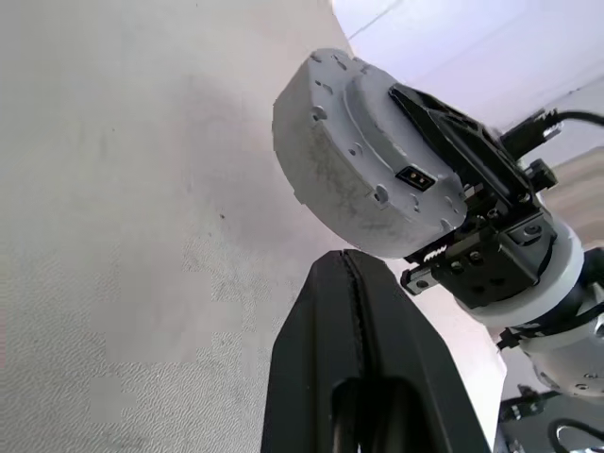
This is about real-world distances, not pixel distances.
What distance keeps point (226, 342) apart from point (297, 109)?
0.301 ft

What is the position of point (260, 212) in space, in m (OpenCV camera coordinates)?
(-0.022, -0.008, 0.200)

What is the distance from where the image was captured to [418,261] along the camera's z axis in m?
0.17

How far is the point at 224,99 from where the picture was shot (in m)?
0.22

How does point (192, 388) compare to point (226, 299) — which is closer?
point (192, 388)

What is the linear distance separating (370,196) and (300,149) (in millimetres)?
26

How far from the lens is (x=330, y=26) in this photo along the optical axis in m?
0.50

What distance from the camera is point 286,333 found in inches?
2.68

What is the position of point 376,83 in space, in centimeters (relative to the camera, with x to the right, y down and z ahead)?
(2.8, -5.4, 13.8)

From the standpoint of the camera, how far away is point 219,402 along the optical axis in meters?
0.13

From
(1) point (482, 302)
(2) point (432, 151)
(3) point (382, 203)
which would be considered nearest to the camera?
(3) point (382, 203)

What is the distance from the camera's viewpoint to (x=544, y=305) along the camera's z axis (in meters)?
0.15

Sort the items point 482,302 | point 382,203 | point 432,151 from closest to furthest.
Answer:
point 382,203
point 432,151
point 482,302

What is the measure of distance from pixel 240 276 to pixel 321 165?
78mm

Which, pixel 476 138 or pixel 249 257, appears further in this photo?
pixel 249 257

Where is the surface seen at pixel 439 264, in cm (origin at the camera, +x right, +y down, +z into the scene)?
(5.9, 1.6, 15.8)

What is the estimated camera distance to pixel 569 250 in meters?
0.15

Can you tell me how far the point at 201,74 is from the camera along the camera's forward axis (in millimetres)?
208

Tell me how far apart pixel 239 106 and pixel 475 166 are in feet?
0.48

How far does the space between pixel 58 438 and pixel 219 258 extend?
0.09 meters

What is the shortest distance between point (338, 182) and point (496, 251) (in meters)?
0.08

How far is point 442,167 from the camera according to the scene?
130 millimetres
